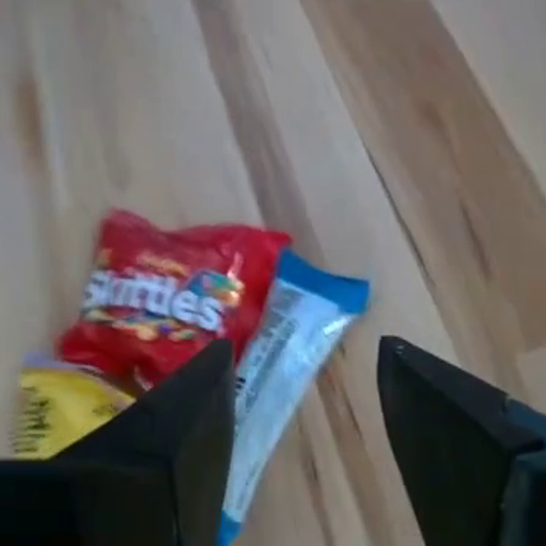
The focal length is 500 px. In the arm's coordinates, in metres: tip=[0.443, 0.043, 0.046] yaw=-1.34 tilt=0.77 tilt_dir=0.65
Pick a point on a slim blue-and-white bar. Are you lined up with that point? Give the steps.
Slim blue-and-white bar: at (281, 354)
Going straight down, the gripper lands at: (361, 382)
Offset right in the picture ≈ -0.018 m
Offset up in the picture ≈ 0.006 m
Picture right, in the arm's axes = (cos(yaw), sin(yaw)) = (cos(-1.34), sin(-1.34)) = (0.229, -0.973)
Picture up, in the arm's axes = (-sin(yaw), cos(yaw)) = (0.973, 0.229)
Move = offset right · picture right + offset up · picture up = -0.018 · (0.229, -0.973) + 0.006 · (0.973, 0.229) = (0.002, 0.019) m
Goal = tip + move = (0.443, 0.043) + (0.002, 0.019) = (0.445, 0.062) m
Length of the move = √(0.002² + 0.019²) = 0.019 m
Lined up (within 0.02 m)? 0.019 < 0.02, so yes
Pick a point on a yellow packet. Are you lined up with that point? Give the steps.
Yellow packet: at (70, 411)
Going straight down, the gripper lands at: (361, 382)
Offset right in the picture ≈ -0.087 m
Offset up in the picture ≈ -0.009 m
Picture right, in the arm's axes = (cos(yaw), sin(yaw)) = (cos(-1.34), sin(-1.34)) = (0.229, -0.973)
Picture up, in the arm's axes = (-sin(yaw), cos(yaw)) = (0.973, 0.229)
Move = offset right · picture right + offset up · picture up = -0.087 · (0.229, -0.973) + (-0.009) · (0.973, 0.229) = (-0.029, 0.083) m
Goal = tip + move = (0.443, 0.043) + (-0.029, 0.083) = (0.414, 0.126) m
Length of the move = √((-0.029)² + 0.083²) = 0.088 m
Lined up (within 0.02 m)? 0.088 ≥ 0.02, so no
